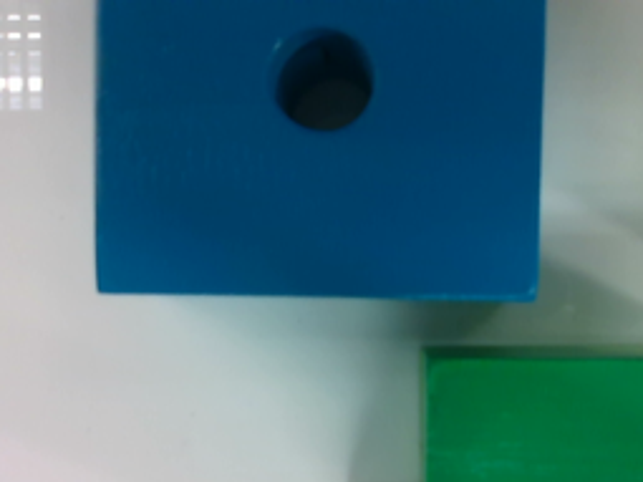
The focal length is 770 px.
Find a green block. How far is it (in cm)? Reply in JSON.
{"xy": [593, 475], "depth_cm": 12.3}
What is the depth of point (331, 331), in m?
0.150
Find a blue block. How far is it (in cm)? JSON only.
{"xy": [243, 182], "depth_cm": 12.0}
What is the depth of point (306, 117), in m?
0.143
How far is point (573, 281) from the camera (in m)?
0.151
